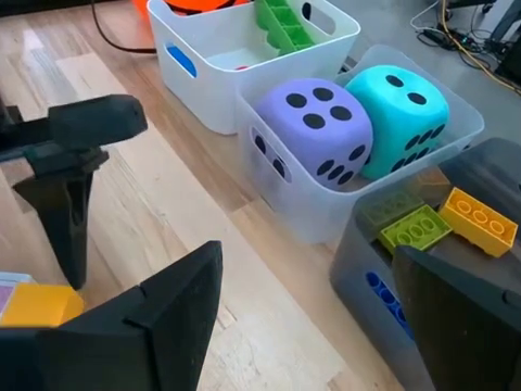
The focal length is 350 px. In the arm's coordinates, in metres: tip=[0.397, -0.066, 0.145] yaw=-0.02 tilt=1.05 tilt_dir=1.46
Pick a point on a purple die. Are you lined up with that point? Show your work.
Purple die: pixel (316, 128)
Spot straight below the gripper: (255, 377)
Offset right in the image ~ 0.030 m
Offset up in the image ~ 0.150 m
Image right, in the arm's axes = (cos(yaw), sin(yaw)) = (cos(-0.02), sin(-0.02)) = (1.000, -0.020)
Image up, in the arm's axes = (-sin(yaw), cos(yaw)) = (0.020, 1.000)
Move = offset right * image right + offset up * image up = 0.030 * (1.000, -0.020) + 0.150 * (0.020, 1.000) = (0.033, 0.149) m
New position = tip + move = (0.397, -0.066) + (0.033, 0.149) = (0.430, 0.083) m
Length of the move = sqrt(0.033**2 + 0.149**2) = 0.153 m
Lined up (within 0.02 m)? 0.153 >= 0.02, so no
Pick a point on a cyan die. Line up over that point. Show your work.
Cyan die: pixel (396, 103)
Spot straight below the gripper: (255, 377)
Offset right in the image ~ 0.102 m
Offset up in the image ~ 0.193 m
Image right, in the arm's axes = (cos(yaw), sin(yaw)) = (cos(-0.02), sin(-0.02)) = (1.000, -0.020)
Image up, in the arm's axes = (-sin(yaw), cos(yaw)) = (0.020, 1.000)
Move = offset right * image right + offset up * image up = 0.102 * (1.000, -0.020) + 0.193 * (0.020, 1.000) = (0.106, 0.191) m
New position = tip + move = (0.397, -0.066) + (0.106, 0.191) = (0.503, 0.125) m
Length of the move = sqrt(0.106**2 + 0.191**2) = 0.218 m
Already lined up (within 0.02 m)? 0.218 >= 0.02, so no
